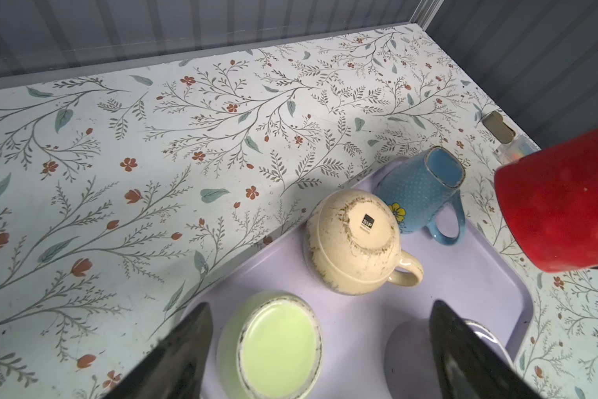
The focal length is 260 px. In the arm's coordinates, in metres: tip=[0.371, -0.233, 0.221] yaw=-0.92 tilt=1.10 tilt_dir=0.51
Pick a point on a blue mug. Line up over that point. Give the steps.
Blue mug: at (421, 191)
Where the gripper would land: (278, 341)
Error right in the image ≈ 0.155 m
Error up in the image ≈ 0.139 m
Image right, in the arm's axes = (cos(yaw), sin(yaw)) = (cos(-0.92), sin(-0.92)) = (0.606, -0.796)
Image up, in the arm's axes = (-sin(yaw), cos(yaw)) = (0.796, 0.606)
Move = error right × image right + error up × image up = 0.155 × (0.606, -0.796) + 0.139 × (0.796, 0.606) = (0.205, -0.039) m
Goal = tip + move = (0.371, -0.233) + (0.205, -0.039) = (0.576, -0.272) m
Length of the move = √(0.205² + (-0.039)²) = 0.209 m
Lined up before moving (within 0.02 m)? 0.209 ≥ 0.02, so no
